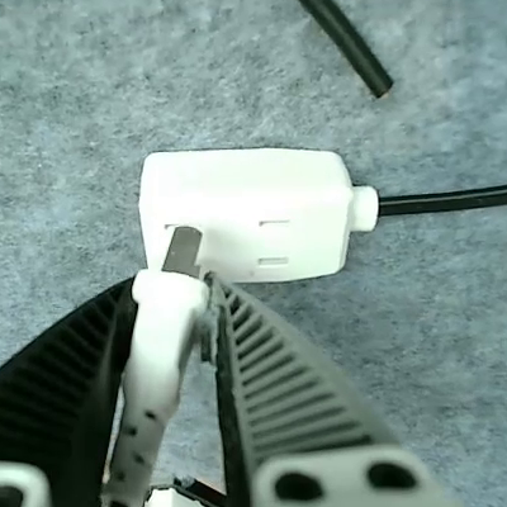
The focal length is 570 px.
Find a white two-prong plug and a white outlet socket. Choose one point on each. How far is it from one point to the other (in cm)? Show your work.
White two-prong plug: pixel (156, 350), depth ≈ 11.5 cm
White outlet socket: pixel (249, 216), depth ≈ 13.2 cm
Offset across the image ≈ 3.4 cm
Depth offset = 13.2 - 11.5 = 1.7 cm
Distance = √(offset across the image² + depth offset²) = √(3.4² + 1.7²) = 3.8 cm
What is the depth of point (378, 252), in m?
0.16
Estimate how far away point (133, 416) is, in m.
0.11
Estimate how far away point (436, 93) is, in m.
0.13
